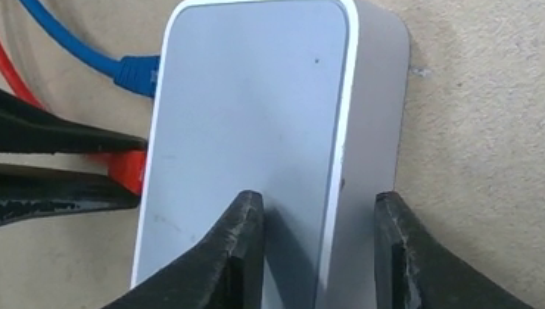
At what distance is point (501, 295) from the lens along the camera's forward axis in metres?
0.094

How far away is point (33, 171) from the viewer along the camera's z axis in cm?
21.2

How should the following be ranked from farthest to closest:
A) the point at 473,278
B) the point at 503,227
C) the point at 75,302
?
the point at 75,302, the point at 503,227, the point at 473,278

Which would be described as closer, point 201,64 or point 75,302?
point 201,64

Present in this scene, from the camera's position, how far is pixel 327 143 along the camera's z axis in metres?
0.142

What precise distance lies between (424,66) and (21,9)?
0.215 m

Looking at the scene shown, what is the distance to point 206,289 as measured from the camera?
10.1 cm

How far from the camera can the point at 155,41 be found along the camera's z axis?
22.6 centimetres

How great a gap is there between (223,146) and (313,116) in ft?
0.097

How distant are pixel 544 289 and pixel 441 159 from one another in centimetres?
3.6

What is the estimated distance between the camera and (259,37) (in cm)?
15.9

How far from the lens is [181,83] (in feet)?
0.584

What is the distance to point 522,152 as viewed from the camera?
0.438 feet

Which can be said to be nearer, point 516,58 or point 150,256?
point 516,58

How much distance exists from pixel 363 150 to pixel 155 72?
0.085 metres

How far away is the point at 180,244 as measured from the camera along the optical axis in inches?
6.77

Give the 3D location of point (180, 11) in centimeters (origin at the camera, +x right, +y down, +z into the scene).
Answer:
(-2.5, -4.0, 18.1)

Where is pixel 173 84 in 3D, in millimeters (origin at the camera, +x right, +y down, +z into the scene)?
(-27, -20, 181)

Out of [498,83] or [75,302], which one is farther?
[75,302]

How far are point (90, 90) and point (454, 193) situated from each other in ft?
0.524

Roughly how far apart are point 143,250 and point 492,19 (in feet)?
0.365

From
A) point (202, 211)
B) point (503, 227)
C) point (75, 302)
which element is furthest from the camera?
point (75, 302)

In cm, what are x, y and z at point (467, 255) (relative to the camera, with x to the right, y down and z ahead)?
(4.4, 2.2, 14.0)
